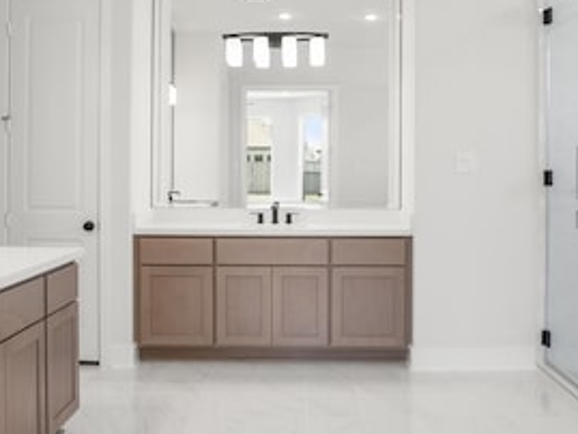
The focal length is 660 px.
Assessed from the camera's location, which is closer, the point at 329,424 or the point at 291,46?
the point at 329,424

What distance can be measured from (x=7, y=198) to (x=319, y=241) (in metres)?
1.91

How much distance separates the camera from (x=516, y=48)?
13.1 feet

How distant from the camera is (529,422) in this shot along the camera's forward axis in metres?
3.26

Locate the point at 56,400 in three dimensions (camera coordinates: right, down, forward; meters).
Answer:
(-0.95, 0.75, 2.79)

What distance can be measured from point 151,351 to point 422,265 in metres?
1.78

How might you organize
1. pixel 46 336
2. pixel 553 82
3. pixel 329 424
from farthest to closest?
1. pixel 553 82
2. pixel 329 424
3. pixel 46 336

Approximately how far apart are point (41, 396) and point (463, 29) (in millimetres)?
3058

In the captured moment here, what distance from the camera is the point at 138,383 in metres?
3.84

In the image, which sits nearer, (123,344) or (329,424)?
(329,424)

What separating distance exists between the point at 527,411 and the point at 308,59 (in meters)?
2.49

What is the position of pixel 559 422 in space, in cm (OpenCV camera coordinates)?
(131, 98, 326)

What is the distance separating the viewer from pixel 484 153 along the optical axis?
4019mm

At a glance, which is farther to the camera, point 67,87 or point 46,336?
point 67,87

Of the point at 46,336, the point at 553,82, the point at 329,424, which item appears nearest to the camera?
the point at 46,336

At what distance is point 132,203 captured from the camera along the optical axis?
4.05m

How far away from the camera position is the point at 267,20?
4.43 meters

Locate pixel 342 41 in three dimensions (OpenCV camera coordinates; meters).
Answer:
(0.36, -1.19, 4.37)

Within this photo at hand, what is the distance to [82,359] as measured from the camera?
413cm

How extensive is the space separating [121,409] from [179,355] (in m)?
0.87

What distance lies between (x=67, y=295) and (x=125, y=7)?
192cm

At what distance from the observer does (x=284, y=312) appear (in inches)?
163

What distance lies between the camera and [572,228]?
3.64m
